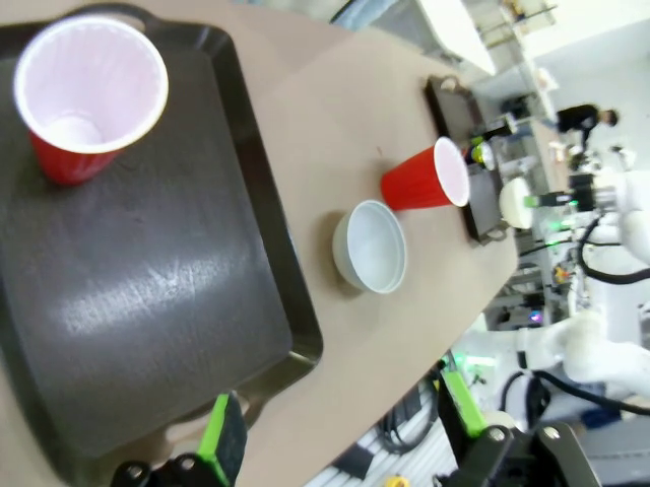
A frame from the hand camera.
Need depth of the point at (406, 53) from the camera. I need it in centimeters. Roughly is fine. Answer in a sentence.
Answer:
I'd say 69 cm.
depth from camera for the point at (305, 459)
I need it in centimeters. Roughly is fine. Tell me briefly.
Answer:
37 cm, roughly.
Which object lies further away from the lens, the point at (497, 352) or the point at (249, 315)? Answer in a sentence.
Answer:
The point at (497, 352) is the more distant one.
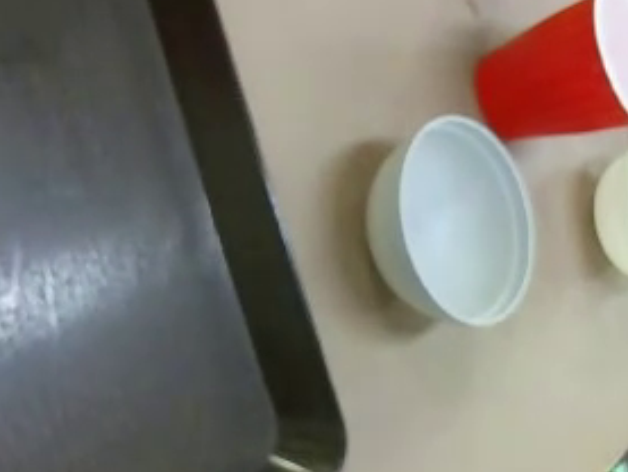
Need depth of the point at (533, 189) from the camera. I need it in centimeters. Roughly is fine. Answer in a sentence.
Answer:
I'd say 56 cm.
depth from camera for the point at (472, 51)
I need it in centimeters. Roughly is fine. Tell me briefly.
Answer:
54 cm, roughly.
Which object lies further away from the lens, the point at (413, 232) or the point at (270, 373)? Answer in a sentence.
Answer:
The point at (413, 232) is the more distant one.
